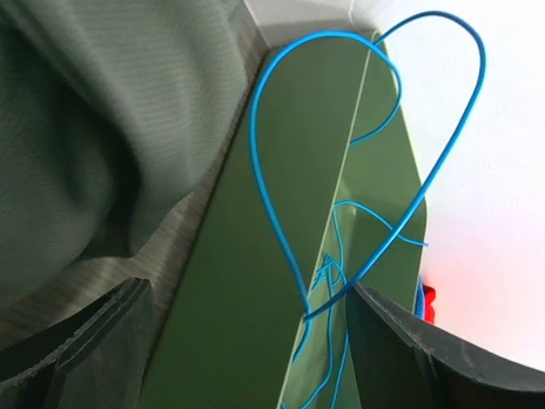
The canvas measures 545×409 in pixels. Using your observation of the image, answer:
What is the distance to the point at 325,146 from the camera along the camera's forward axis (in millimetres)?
197

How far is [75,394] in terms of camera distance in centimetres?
8.1

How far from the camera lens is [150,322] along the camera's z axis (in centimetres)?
14.2

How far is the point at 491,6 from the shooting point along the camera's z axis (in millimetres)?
205

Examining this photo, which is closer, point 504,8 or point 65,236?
point 65,236

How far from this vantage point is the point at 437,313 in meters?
0.54

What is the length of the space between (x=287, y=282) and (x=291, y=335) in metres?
0.02

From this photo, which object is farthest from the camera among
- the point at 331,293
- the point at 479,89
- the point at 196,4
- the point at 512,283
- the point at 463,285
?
the point at 463,285

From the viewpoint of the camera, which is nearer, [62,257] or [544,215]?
[62,257]

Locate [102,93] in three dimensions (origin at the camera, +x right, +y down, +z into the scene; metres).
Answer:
(-0.032, -0.021, 0.087)

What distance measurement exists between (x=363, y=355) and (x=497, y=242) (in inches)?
11.62

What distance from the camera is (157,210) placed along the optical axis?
12.2 centimetres

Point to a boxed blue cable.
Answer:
(257,183)

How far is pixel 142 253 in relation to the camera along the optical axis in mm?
173

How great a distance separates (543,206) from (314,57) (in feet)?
0.65

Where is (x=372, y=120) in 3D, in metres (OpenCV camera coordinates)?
(0.060, -0.050, 0.284)

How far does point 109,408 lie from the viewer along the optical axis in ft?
0.33

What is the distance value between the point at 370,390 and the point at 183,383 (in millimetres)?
77
